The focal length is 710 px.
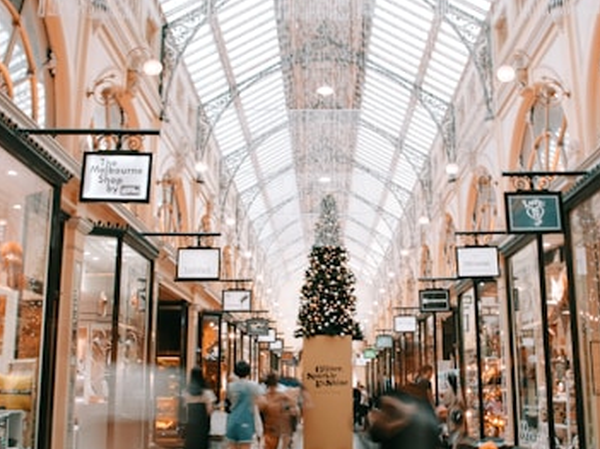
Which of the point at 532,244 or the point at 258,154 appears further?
the point at 258,154

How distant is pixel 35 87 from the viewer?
9019 millimetres

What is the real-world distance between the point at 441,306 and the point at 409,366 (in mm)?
8519

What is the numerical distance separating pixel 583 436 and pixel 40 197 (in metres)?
6.77

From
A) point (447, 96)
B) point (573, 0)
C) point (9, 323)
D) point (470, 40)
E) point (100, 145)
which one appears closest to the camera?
point (9, 323)

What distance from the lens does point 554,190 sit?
9.48 metres

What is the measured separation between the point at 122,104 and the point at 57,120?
2.84 metres

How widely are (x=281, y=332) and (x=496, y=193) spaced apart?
120 feet

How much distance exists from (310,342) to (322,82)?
7721 mm

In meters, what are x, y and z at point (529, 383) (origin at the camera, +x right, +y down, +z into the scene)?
(3.75, 2.60, 11.36)

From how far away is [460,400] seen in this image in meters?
13.3

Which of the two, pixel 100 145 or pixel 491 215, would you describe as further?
pixel 491 215

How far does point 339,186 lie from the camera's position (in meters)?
33.8

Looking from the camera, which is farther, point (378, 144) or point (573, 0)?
point (378, 144)

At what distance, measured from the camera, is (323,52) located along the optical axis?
1831 cm

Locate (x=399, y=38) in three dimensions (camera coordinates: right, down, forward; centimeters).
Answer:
(247, -462, 1766)

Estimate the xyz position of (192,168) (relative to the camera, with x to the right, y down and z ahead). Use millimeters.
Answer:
(-2656, -1393, 17799)

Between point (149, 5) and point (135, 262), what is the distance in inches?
201

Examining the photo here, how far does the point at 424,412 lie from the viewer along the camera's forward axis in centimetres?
425

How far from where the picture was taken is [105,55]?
11289 mm

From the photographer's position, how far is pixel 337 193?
35074mm

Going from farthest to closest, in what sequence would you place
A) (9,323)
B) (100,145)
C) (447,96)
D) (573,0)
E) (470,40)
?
(447,96), (470,40), (100,145), (573,0), (9,323)

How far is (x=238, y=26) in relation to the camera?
17167 mm
